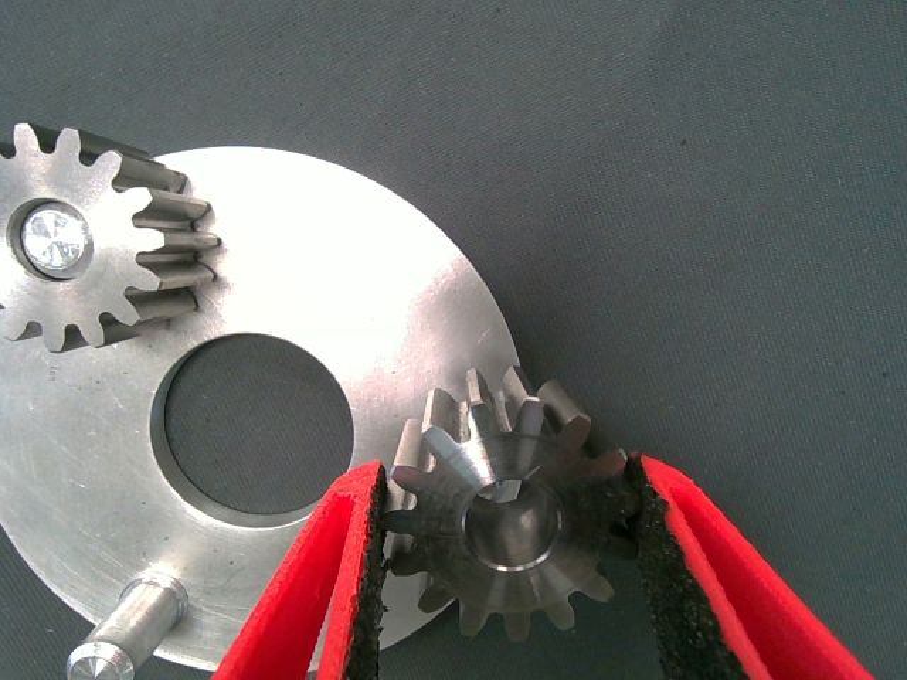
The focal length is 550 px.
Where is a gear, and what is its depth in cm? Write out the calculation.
Position in the image: (99, 247)
Opposite edges: (109, 140), (109, 342)
Size in pixels = 342 - 140 = 202 px
Real size ≈ 3.8 cm
Distance = focal length * real size / size in pixels = 550 * 3.8 / 202 = 10.3 cm
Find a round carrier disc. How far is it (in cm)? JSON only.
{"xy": [329, 265], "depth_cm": 12.7}
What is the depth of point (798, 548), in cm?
15.5
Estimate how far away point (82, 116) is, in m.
0.126
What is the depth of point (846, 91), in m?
0.133
